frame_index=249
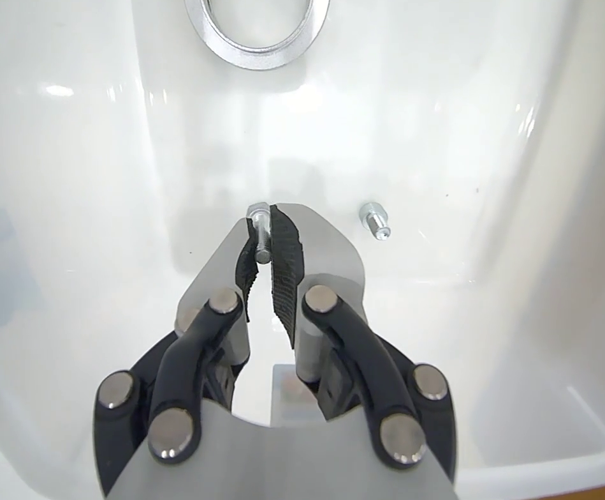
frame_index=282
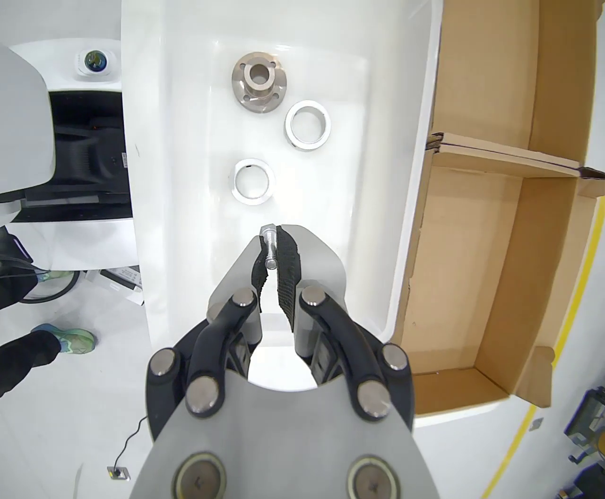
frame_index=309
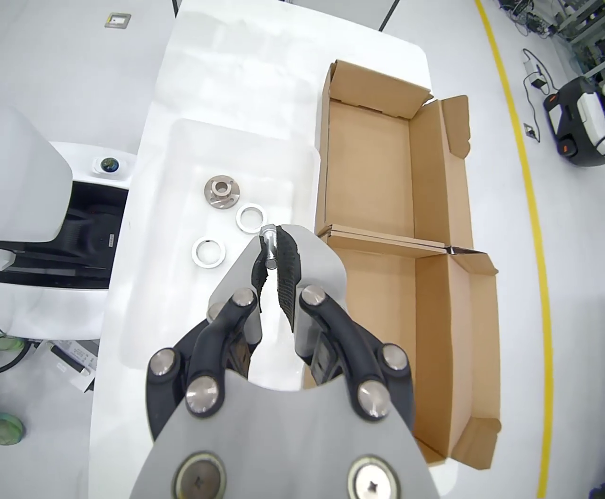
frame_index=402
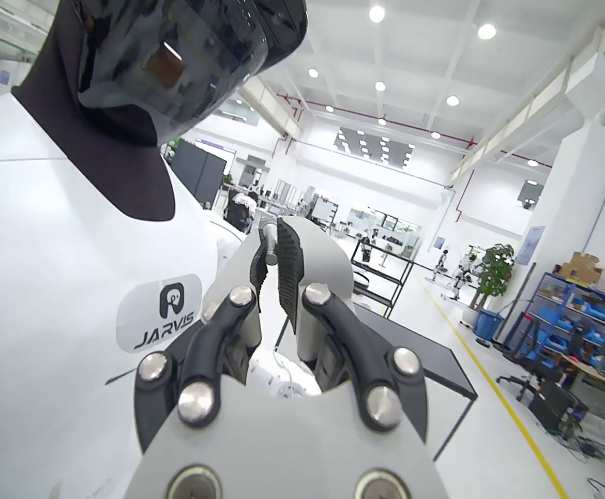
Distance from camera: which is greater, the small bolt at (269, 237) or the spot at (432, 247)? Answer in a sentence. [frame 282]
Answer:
The spot at (432, 247) is further.
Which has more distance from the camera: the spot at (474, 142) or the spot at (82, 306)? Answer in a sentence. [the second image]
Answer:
The spot at (82, 306) is the farther one.
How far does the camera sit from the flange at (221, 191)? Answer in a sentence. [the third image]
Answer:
The flange at (221, 191) sits about 36.8 cm away.
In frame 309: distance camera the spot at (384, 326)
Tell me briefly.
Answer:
Estimated at 38.9 cm.
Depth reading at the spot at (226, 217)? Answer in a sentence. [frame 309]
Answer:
The spot at (226, 217) sits about 36.8 cm away.
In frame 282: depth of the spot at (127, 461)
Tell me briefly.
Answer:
Approximately 106.4 cm.
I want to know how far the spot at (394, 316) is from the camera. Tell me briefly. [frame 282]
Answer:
20.2 cm or so.
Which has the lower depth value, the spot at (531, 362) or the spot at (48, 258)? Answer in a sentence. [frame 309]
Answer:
The spot at (48, 258) is nearer the lens.
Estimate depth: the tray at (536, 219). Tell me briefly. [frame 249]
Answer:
Roughly 15.8 cm from the viewpoint.
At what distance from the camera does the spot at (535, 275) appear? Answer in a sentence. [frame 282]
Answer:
It's about 28.3 cm away.
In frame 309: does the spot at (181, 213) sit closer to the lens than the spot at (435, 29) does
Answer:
yes
